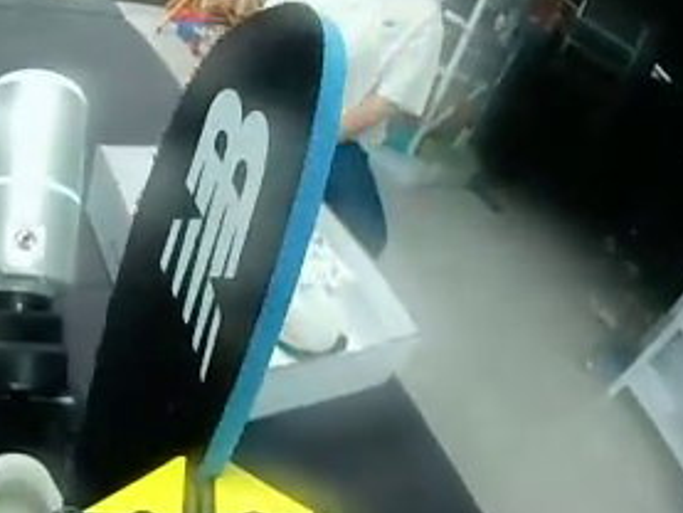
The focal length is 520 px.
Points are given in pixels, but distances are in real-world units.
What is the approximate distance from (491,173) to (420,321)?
224.9cm

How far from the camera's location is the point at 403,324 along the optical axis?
0.607m

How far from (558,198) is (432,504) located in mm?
4200

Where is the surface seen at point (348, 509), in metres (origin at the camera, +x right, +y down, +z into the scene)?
(0.019, 0.256, 0.492)

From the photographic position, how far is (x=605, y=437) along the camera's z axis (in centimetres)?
223.1

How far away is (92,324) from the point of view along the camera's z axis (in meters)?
0.520

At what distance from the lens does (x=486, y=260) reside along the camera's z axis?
2988 millimetres

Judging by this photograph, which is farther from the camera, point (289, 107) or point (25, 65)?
point (25, 65)

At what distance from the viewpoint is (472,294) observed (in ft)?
8.590

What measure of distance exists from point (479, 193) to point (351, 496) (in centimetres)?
349.2

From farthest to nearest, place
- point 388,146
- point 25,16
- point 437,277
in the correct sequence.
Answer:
point 388,146
point 437,277
point 25,16

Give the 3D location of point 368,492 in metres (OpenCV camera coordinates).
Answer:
(0.039, 0.249, 0.520)

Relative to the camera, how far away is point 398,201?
3059 mm

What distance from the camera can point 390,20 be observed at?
1268 mm

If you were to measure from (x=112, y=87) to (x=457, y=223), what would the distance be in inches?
98.84

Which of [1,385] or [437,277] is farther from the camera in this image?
[437,277]

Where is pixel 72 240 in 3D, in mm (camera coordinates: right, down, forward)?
(-210, -14, 371)

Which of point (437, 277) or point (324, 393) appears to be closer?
point (324, 393)

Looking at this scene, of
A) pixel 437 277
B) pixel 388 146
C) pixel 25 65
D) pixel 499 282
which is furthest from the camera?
pixel 388 146

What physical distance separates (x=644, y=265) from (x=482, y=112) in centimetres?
190.9

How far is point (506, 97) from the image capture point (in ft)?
11.375

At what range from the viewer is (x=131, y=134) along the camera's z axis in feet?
2.832

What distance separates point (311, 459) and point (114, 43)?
3.855 ft
